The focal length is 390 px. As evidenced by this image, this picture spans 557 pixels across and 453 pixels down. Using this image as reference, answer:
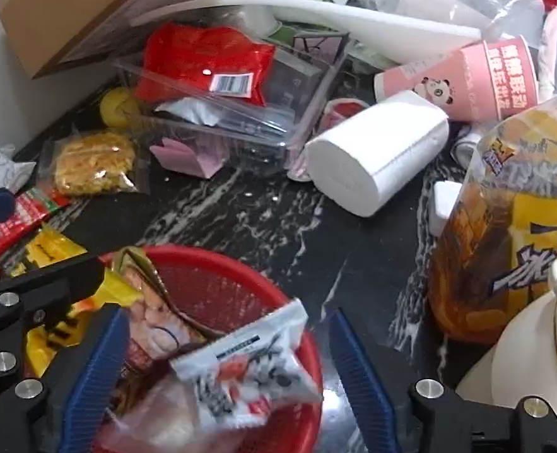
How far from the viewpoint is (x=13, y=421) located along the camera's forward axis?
0.189 feet

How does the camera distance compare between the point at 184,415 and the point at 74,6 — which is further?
the point at 74,6

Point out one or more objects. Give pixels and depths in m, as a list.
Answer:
- yellow-capped tea bottle (528, 207): 0.155 m
- white snack bag (250, 377): 0.166 m
- paper roll (376, 156): 0.297 m

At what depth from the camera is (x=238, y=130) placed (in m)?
0.351

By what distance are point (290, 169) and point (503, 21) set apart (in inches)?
12.40

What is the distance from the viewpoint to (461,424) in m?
0.068

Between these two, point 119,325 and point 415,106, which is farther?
point 415,106

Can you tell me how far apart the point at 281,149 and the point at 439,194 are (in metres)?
0.146

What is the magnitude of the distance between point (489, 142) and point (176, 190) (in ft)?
0.884

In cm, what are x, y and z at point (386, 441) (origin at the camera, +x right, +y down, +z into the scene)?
(2.5, 4.6, 7.2)

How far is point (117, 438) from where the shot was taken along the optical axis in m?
0.186

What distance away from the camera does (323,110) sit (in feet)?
1.261

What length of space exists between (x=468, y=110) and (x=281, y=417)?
1.088ft

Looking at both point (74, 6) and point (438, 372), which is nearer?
point (438, 372)

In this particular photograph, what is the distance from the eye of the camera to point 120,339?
0.107 meters

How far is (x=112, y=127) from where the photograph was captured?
0.385m

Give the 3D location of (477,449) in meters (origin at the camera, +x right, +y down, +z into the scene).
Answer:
(0.046, 0.050, 0.069)

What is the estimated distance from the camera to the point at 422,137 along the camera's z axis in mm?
320
